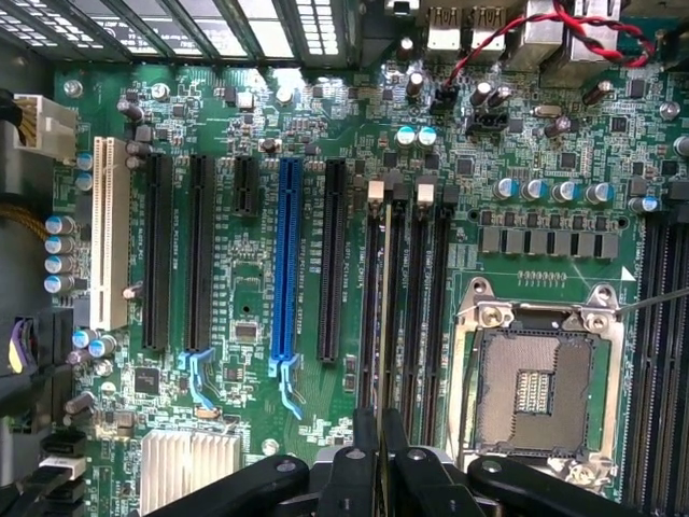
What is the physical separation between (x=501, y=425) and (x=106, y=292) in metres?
0.189

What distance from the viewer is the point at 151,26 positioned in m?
0.165

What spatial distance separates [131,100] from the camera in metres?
0.197

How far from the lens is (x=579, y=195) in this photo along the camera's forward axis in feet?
0.623

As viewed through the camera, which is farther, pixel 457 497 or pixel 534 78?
pixel 534 78

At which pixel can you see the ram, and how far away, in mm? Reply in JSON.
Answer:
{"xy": [387, 303], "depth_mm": 190}

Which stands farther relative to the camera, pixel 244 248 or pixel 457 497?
pixel 244 248

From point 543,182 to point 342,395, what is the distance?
0.132 metres

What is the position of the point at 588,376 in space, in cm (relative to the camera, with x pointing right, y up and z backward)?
(11.2, -5.2, -19.2)

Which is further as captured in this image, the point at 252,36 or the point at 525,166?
the point at 525,166

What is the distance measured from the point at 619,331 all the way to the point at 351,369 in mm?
124

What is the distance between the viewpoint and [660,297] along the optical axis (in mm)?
162

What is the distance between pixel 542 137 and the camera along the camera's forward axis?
0.622 feet

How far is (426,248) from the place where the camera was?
7.63 inches

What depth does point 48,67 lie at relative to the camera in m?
0.198

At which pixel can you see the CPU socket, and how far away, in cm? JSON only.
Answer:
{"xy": [535, 389], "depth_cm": 19.4}

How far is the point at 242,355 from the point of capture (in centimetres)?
20.1

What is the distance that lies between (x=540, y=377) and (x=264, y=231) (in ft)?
0.475

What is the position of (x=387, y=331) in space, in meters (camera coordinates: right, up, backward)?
(0.020, -0.031, -0.195)
